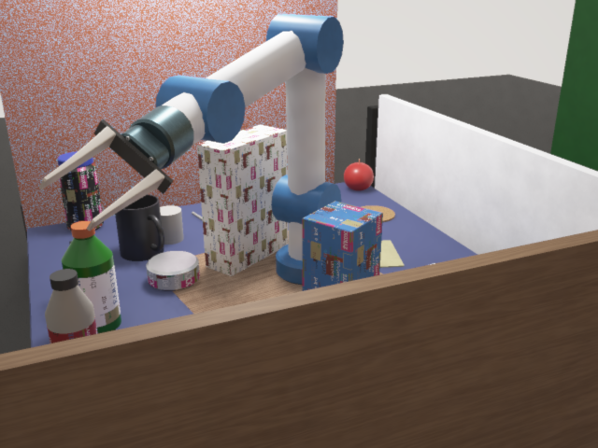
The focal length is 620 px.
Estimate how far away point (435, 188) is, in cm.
128.6
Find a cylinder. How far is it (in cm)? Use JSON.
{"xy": [172, 224], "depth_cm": 114.4}
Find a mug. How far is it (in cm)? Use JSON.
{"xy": [140, 230], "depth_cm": 107.2}
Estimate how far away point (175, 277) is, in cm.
98.2
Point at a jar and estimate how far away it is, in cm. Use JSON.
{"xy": [80, 192], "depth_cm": 117.1}
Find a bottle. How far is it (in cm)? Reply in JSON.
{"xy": [94, 274], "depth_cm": 84.2}
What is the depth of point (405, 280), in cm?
51.4
